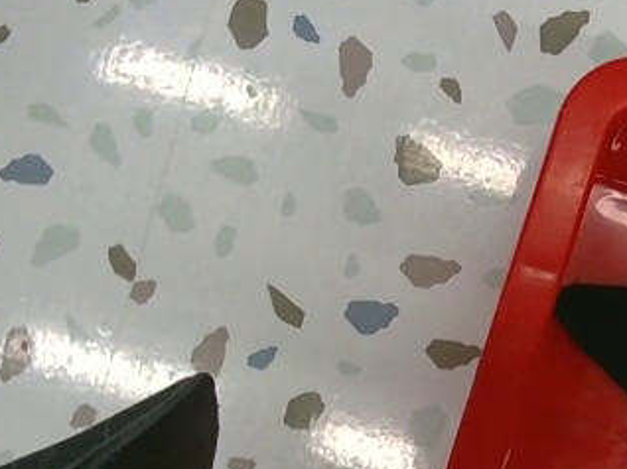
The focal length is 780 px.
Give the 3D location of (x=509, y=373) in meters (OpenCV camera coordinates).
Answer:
(0.049, 0.035, 0.190)

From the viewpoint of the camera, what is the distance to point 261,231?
285 mm

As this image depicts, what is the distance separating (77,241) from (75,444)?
0.196 metres

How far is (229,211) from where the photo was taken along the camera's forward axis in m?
0.287

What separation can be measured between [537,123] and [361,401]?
4.58 inches

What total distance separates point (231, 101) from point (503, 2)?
0.102 metres

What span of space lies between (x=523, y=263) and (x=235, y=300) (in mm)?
125

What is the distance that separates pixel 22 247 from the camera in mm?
302

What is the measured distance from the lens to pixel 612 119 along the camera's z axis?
0.189m

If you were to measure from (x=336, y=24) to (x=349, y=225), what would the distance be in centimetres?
7.1

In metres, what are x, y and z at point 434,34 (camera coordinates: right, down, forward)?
(0.043, -0.070, 0.276)

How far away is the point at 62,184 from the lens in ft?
0.983

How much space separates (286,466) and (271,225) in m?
0.087

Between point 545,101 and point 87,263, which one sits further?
point 87,263

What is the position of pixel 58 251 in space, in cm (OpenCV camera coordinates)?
(-9.1, 0.7, 29.9)

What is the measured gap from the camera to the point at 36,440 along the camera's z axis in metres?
0.298

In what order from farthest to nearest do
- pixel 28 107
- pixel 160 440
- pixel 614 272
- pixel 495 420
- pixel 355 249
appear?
pixel 28 107 > pixel 355 249 > pixel 614 272 > pixel 495 420 > pixel 160 440

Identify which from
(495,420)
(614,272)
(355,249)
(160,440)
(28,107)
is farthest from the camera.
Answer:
(28,107)

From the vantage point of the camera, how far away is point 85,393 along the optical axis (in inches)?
11.61

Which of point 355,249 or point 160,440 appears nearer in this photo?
point 160,440

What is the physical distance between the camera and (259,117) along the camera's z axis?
0.287 metres

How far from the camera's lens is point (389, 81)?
0.913ft

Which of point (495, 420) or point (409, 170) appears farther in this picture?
point (409, 170)
